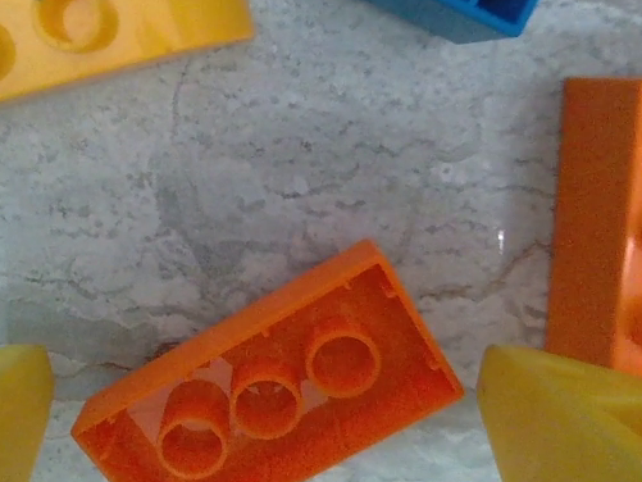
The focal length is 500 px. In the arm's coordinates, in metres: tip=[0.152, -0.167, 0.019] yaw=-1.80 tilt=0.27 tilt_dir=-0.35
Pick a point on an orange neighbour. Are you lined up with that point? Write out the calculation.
Orange neighbour: at (610, 248)
Spot straight below the gripper: (264, 373)
Error right in the image ~ 0.058 m
Error up in the image ~ 0.026 m
Image right, in the arm's axes = (cos(yaw), sin(yaw)) = (cos(-1.80), sin(-1.80)) = (-0.227, -0.974)
Image up, in the arm's axes = (-sin(yaw), cos(yaw)) = (0.974, -0.227)
Move = error right * image right + error up * image up = 0.058 * (-0.227, -0.974) + 0.026 * (0.974, -0.227) = (0.012, -0.062) m
Target = tip + move = (0.152, -0.167) + (0.012, -0.062) = (0.164, -0.229) m
Distance to move = sqrt(0.012**2 + (-0.062)**2) = 0.063 m
Lined up (within 0.02 m)? 0.063 >= 0.02, so no
